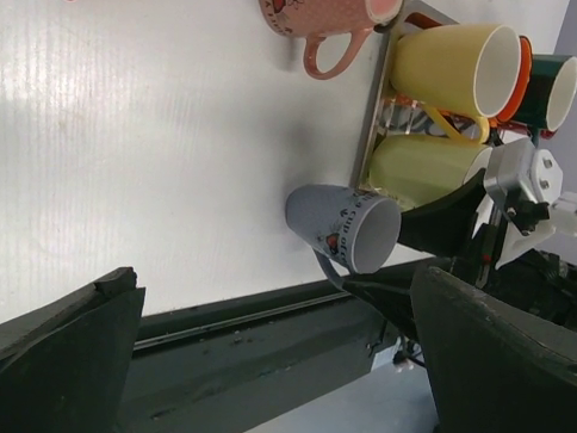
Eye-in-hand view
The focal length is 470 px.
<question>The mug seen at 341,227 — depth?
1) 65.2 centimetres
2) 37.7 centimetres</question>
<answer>2) 37.7 centimetres</answer>
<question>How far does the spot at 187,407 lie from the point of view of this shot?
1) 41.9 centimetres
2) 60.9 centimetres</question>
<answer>1) 41.9 centimetres</answer>
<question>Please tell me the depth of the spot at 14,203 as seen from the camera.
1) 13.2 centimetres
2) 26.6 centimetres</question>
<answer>2) 26.6 centimetres</answer>
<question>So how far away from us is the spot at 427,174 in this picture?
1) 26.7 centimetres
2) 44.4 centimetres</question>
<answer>2) 44.4 centimetres</answer>
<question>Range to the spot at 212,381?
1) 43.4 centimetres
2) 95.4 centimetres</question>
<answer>1) 43.4 centimetres</answer>
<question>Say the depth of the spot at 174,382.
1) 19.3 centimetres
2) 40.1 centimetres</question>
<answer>2) 40.1 centimetres</answer>
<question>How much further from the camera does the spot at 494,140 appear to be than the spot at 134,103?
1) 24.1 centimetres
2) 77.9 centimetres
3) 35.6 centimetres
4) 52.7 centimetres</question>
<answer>1) 24.1 centimetres</answer>
